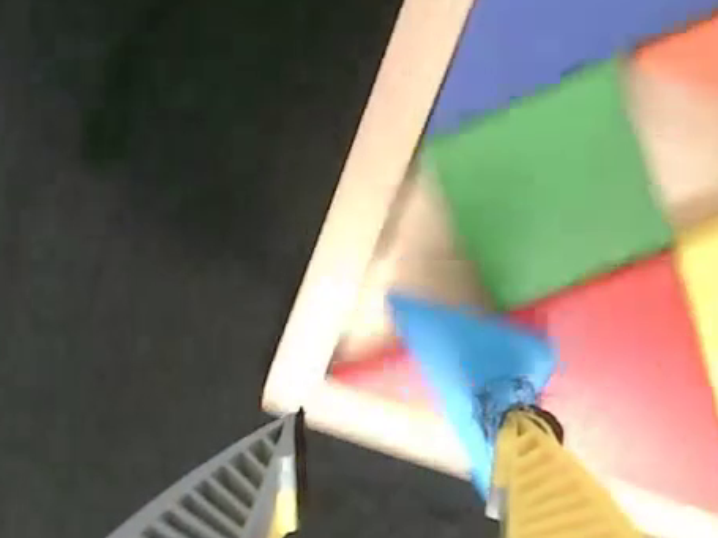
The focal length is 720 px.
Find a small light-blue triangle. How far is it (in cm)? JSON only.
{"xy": [461, 354], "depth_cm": 13.7}
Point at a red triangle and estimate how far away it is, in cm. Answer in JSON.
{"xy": [625, 374], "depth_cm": 14.0}
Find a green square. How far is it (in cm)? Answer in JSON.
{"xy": [548, 186], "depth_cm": 12.6}
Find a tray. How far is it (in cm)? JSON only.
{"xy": [359, 226], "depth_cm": 12.9}
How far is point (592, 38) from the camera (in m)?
0.117
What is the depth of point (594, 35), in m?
0.117
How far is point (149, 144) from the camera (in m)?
0.129
